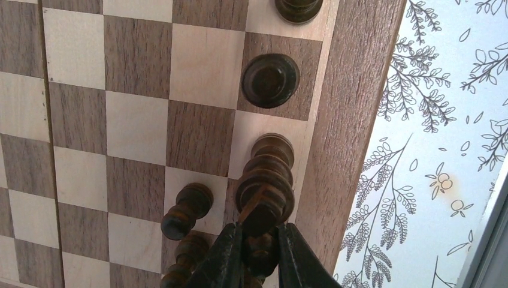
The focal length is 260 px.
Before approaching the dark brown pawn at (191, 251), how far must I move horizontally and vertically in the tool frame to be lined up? left: 0.031 meters, down: 0.024 meters
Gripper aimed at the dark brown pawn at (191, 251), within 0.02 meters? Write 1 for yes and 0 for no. 0
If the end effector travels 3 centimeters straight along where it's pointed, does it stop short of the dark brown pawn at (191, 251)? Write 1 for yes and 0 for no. 0
